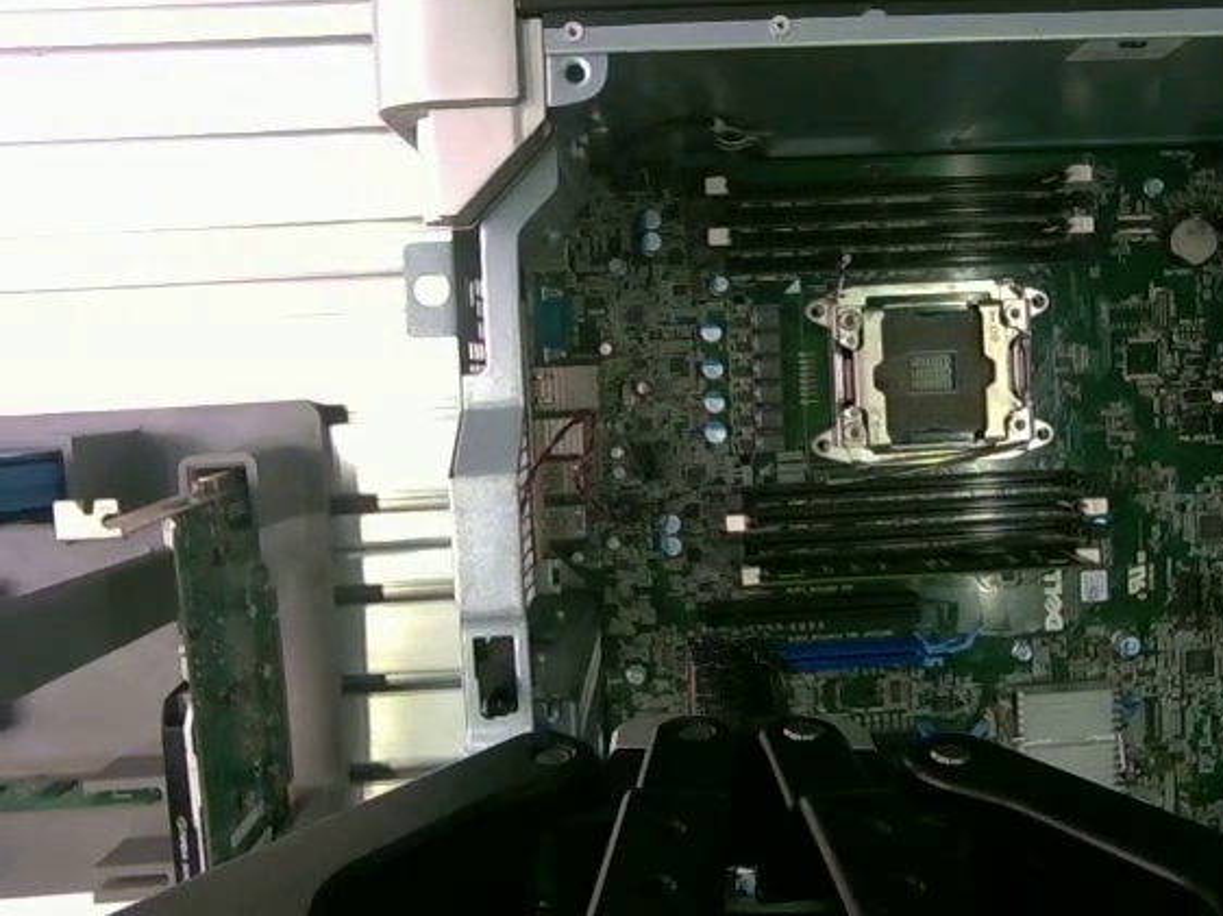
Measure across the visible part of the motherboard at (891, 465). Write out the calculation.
Actual size ≈ 24.5 cm
Endpoints: (891, 159), (891, 738)
Size in the image = 738 - 159 = 579 px
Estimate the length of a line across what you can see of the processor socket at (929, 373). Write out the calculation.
Actual size ≈ 8.4 cm
Endpoints: (831, 379), (1029, 368)
Size in the image = sqrt((1029 - 831)^2 + (379 - 368)^2) = 198 px
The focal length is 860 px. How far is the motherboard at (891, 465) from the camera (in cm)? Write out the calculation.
Depth = focal length * actual size / size in the image = 860 * 24.5 / 579 = 36.4 cm
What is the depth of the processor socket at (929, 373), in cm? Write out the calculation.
Depth = focal length * actual size / size in the image = 860 * 8.4 / 198 = 36.5 cm
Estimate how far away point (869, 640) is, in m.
0.36
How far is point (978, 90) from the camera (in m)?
0.27
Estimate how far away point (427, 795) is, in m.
0.09
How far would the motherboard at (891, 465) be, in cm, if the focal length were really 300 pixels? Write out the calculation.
Depth = focal length * actual size / size in the image = 300 * 24.5 / 579 = 12.7 cm
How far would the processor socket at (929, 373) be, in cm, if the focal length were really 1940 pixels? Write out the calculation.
Depth = focal length * actual size / size in the image = 1940 * 8.4 / 198 = 82.3 cm
